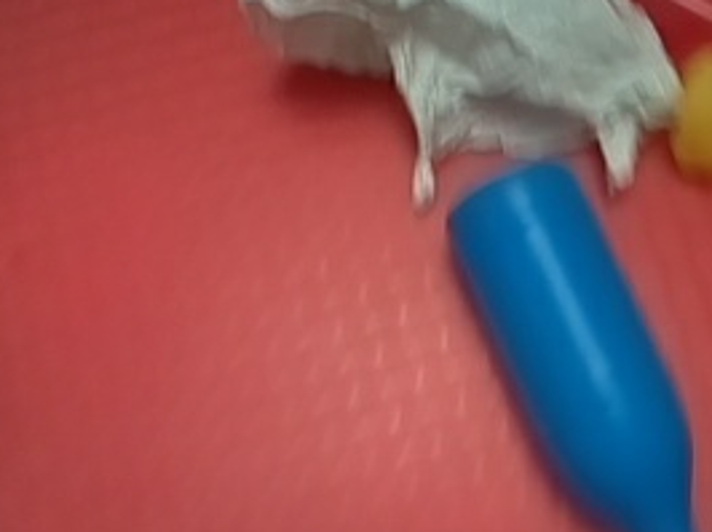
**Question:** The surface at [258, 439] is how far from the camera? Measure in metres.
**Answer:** 0.216 metres

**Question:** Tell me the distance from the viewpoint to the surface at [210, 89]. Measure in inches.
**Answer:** 9.7 inches

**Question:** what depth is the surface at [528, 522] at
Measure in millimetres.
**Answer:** 204 millimetres

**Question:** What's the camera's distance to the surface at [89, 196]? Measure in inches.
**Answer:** 9.4 inches

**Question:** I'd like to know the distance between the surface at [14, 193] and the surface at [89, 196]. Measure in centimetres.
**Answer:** 2.0 centimetres

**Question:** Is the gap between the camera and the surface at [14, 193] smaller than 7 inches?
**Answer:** no

